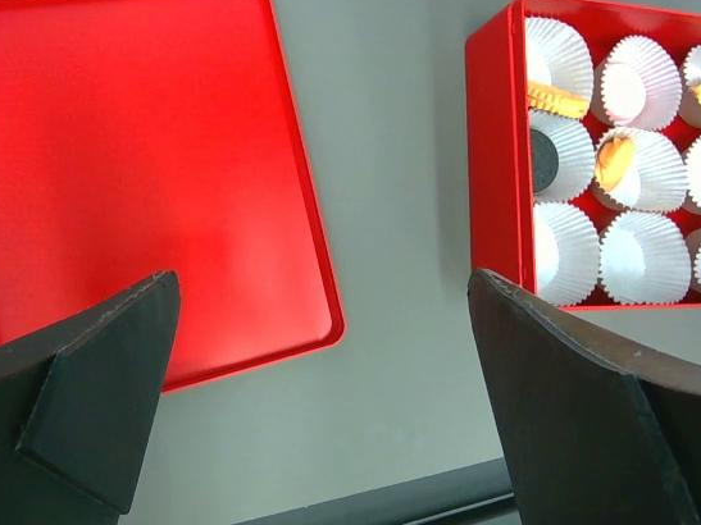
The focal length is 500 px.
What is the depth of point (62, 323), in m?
0.10
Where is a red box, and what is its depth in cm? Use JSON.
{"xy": [496, 51], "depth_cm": 32.5}
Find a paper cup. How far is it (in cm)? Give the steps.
Position in the image: (643, 252)
Edge pixels: (645, 213), (645, 302)
Size in the image = 302 - 213 = 89 px
Physical size ≈ 6.4 cm
Distance = focal length * physical size / size in the image = 500 * 6.4 / 89 = 36.0 cm
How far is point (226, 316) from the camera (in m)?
0.31
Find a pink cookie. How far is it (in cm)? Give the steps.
Position in the image: (624, 90)
Edge pixels: (624, 63), (624, 124)
Size in the image = 124 - 63 = 61 px
Physical size ≈ 4.7 cm
Distance = focal length * physical size / size in the image = 500 * 4.7 / 61 = 38.5 cm
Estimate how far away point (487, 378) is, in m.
0.13
